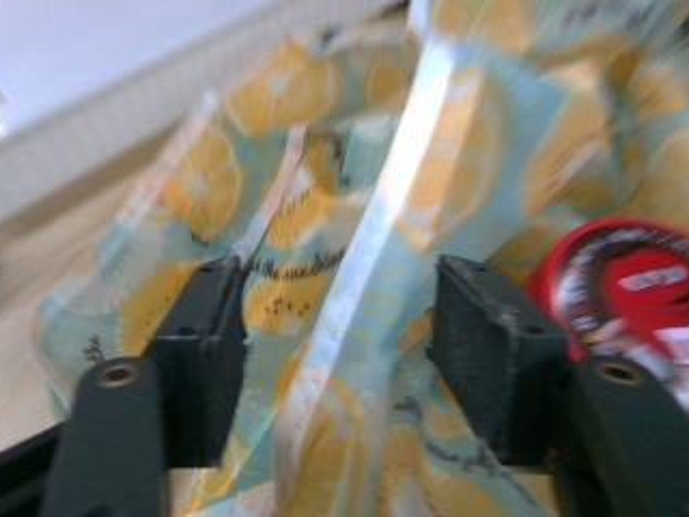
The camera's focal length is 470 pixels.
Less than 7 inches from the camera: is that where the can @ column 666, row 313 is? yes
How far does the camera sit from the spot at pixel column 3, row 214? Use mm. The camera is separated from the spot at pixel column 3, row 214 by 162 millimetres.
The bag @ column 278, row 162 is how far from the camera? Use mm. The range from the camera to the bag @ column 278, row 162 is 177 millimetres.
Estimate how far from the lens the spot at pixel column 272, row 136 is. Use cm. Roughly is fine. From the viewpoint of this photo, the spot at pixel column 272, row 136 is 18 centimetres away.
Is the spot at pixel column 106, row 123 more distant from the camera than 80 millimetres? yes
